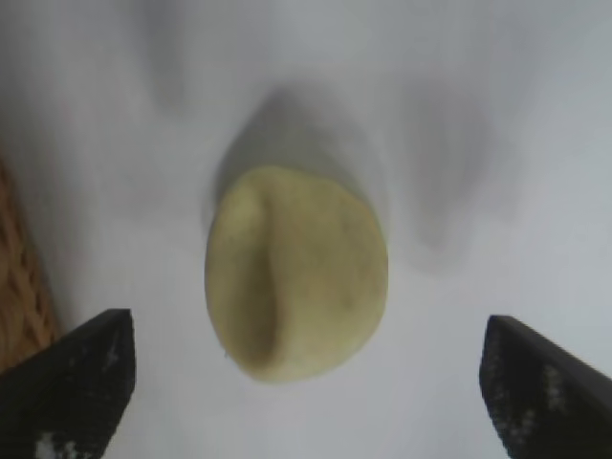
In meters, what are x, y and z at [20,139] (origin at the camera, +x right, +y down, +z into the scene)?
(-0.101, -0.030, 0.172)

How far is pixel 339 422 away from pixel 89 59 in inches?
6.44

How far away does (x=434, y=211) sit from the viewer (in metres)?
0.15

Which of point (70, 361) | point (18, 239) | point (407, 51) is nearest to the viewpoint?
point (70, 361)

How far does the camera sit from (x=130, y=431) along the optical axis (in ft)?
0.73

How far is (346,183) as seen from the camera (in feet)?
0.50

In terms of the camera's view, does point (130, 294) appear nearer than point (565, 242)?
No

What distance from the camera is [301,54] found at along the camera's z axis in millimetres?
139

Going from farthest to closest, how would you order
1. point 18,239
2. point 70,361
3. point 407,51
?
point 18,239, point 407,51, point 70,361

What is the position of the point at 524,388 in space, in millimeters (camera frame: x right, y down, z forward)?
(45, 34, 101)

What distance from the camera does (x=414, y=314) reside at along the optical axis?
16.7 cm

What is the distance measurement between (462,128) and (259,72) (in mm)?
61

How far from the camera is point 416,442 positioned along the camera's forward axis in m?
0.19

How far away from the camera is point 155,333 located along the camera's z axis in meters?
0.19

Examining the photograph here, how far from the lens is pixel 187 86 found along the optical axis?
15.3 centimetres

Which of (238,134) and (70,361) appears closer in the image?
(70,361)

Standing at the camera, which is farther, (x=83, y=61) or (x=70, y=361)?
(x=83, y=61)

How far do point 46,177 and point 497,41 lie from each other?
0.15 meters

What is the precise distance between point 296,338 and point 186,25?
0.10m

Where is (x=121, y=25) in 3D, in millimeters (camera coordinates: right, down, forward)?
(-56, -60, 148)

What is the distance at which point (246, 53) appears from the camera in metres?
0.14

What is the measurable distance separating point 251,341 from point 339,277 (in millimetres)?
30

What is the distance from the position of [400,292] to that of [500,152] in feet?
0.18
